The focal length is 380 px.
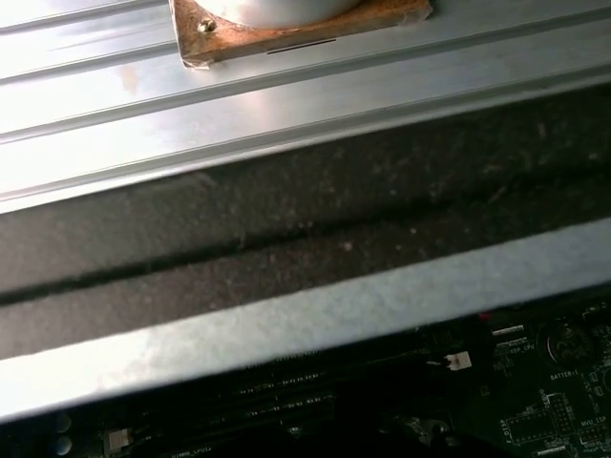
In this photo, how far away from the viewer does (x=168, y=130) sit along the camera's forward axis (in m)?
0.227

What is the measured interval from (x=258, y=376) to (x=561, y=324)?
0.140 metres

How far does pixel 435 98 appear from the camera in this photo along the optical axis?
0.226 meters

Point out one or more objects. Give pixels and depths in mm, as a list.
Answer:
- case wall (287, 316): 33 mm
- motherboard (554, 411): 166 mm

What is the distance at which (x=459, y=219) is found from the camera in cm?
3.5

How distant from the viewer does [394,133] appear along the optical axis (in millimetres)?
35

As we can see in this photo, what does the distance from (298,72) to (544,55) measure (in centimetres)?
15.3

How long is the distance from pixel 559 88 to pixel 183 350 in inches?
10.68

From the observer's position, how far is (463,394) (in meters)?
0.168

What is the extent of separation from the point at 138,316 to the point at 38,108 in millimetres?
265

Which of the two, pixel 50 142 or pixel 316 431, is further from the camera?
pixel 50 142

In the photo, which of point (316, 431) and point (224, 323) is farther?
point (316, 431)

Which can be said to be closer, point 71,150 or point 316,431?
point 316,431

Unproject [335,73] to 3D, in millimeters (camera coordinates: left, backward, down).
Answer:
(-18, -232, -99)

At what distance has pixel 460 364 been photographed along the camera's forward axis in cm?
15.5

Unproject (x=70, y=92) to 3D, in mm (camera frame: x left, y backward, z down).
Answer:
(149, -235, -89)

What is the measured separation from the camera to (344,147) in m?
0.035

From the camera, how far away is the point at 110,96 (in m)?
0.233
